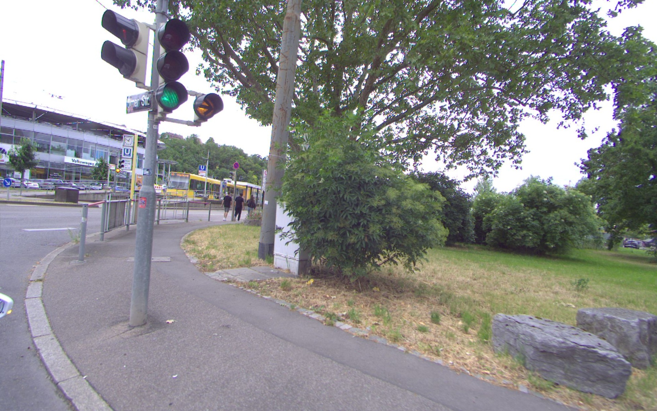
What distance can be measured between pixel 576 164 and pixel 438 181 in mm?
11259

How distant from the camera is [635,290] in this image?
8.98 metres

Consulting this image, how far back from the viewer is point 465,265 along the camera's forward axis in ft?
34.5

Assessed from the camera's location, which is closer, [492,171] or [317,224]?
[317,224]

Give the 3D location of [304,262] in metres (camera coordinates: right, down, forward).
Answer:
(-0.47, 0.84, 6.13)

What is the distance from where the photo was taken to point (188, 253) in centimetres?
759

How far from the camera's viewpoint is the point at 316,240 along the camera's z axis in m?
5.01

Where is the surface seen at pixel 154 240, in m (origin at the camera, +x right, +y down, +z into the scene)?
(-1.86, 0.27, 3.57)

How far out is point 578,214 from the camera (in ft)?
58.5

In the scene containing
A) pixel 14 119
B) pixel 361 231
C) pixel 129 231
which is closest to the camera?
pixel 361 231

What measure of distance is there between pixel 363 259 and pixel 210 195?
39.5 meters

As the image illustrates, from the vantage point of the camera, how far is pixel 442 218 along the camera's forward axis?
540 centimetres

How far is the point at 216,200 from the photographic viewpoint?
3728 cm

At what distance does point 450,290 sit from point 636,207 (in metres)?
24.6

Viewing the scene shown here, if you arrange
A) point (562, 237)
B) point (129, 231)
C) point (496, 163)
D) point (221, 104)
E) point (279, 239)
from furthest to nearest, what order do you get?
point (496, 163) > point (562, 237) > point (129, 231) > point (279, 239) > point (221, 104)

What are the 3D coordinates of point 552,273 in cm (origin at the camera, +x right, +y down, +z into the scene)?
(725, 183, 1099)

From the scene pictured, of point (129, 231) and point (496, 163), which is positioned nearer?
point (129, 231)

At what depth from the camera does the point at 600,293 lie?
25.5 ft

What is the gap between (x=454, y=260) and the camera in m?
11.6

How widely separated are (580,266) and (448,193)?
6.46 metres

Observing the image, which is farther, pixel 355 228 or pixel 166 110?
pixel 355 228

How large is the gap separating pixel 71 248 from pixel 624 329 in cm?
948

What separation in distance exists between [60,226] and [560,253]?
21.6 m
